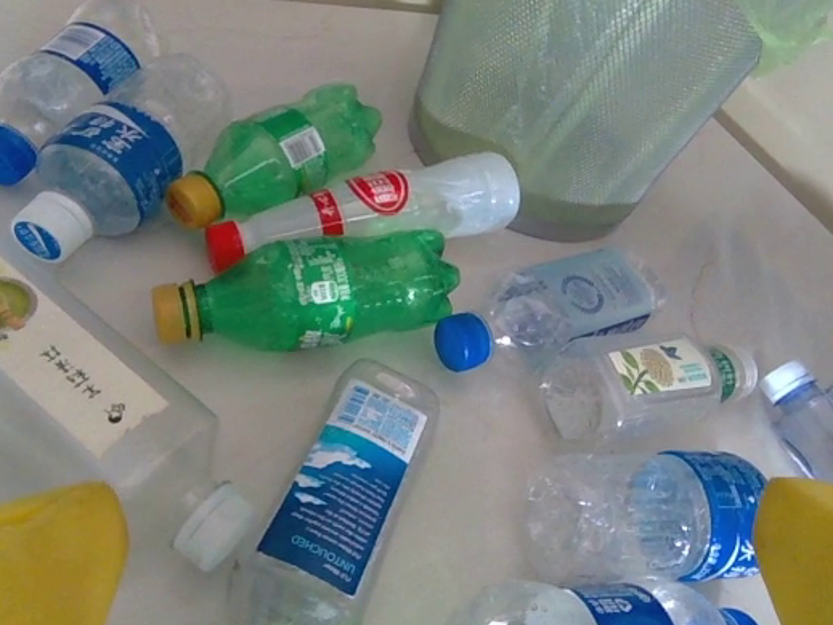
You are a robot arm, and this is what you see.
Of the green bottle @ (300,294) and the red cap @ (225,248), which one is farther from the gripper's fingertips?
The red cap.

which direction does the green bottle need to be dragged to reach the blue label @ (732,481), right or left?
Right.

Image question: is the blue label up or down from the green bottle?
Down.

